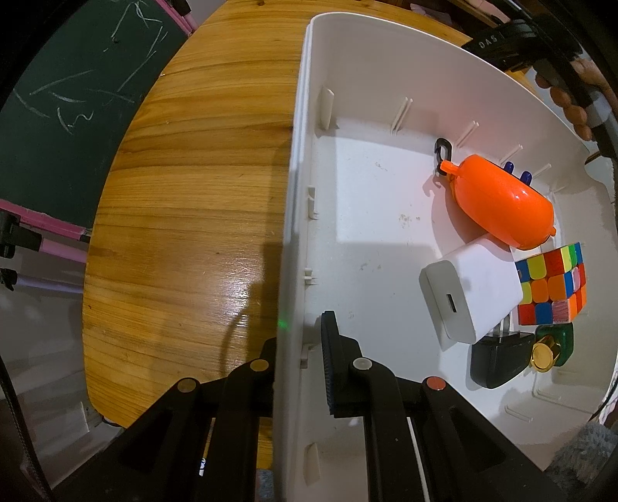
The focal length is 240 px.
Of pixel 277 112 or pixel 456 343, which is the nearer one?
pixel 456 343

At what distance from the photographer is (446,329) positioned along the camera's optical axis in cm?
13.0

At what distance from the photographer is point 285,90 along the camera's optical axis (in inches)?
6.20

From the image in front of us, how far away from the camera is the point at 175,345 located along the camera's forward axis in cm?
12.2

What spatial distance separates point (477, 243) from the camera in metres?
0.12

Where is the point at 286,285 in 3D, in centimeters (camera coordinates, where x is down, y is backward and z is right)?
(0.8, -6.7, -0.7)

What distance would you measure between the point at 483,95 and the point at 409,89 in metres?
0.05

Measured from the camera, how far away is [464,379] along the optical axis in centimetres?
12.6

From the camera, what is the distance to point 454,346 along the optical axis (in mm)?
130

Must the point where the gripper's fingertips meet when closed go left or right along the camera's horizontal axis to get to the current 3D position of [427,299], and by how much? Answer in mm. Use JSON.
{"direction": "right", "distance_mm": 74}

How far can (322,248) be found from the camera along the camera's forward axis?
135 mm

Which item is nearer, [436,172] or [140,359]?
[140,359]

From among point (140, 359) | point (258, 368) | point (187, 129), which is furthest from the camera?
point (187, 129)

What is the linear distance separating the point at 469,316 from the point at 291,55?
259 millimetres

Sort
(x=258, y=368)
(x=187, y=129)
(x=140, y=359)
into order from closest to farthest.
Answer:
1. (x=258, y=368)
2. (x=140, y=359)
3. (x=187, y=129)

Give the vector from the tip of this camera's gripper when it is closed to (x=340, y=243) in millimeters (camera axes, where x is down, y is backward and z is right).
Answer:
(-43, -6, 18)

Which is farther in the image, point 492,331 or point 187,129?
point 187,129

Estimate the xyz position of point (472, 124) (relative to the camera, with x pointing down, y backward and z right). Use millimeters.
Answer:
(-100, -125, 122)

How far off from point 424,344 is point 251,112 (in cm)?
20.2

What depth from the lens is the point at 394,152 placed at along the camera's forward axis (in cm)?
15.0

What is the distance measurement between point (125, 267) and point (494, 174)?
0.23 m

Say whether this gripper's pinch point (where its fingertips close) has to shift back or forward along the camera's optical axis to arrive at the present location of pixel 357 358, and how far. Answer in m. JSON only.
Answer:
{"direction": "back", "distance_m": 0.049}

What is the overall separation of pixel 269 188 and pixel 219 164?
0.134ft

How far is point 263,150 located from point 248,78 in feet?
0.29

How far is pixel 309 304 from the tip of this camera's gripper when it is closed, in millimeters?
9

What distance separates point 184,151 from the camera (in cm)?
14.3

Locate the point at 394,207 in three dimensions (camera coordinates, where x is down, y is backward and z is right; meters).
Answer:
(-0.033, -0.143, 0.054)
